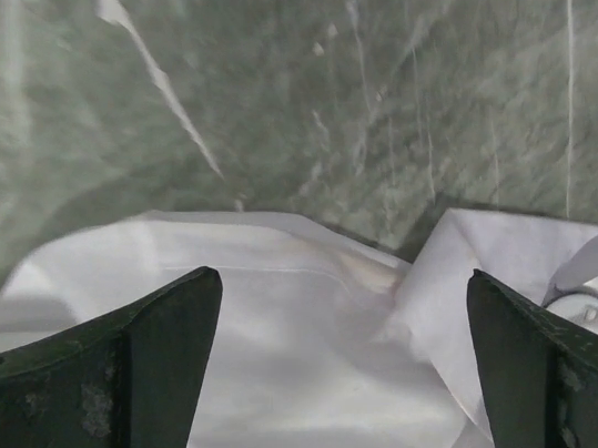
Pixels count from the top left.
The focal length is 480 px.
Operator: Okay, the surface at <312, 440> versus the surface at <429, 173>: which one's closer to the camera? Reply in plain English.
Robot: Of the surface at <312, 440> and the surface at <429, 173>, the one in front from the camera's view is the surface at <312, 440>.
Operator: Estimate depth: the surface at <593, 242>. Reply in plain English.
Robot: The camera sees the surface at <593, 242> at a depth of 23.2 cm.
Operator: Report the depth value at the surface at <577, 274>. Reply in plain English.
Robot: Measured from the camera, the surface at <577, 274> is 22.8 cm away.
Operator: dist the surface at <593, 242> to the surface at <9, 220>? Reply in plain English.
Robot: The distance of the surface at <593, 242> from the surface at <9, 220> is about 28.6 cm.
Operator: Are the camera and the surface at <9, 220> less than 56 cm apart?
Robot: yes
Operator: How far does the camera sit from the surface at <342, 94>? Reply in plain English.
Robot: The image puts the surface at <342, 94> at a depth of 22.6 cm.
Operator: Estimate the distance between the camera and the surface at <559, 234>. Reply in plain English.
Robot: The distance from the camera to the surface at <559, 234> is 23.3 cm.
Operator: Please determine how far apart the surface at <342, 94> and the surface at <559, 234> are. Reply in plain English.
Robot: The distance from the surface at <342, 94> to the surface at <559, 234> is 13.2 cm.
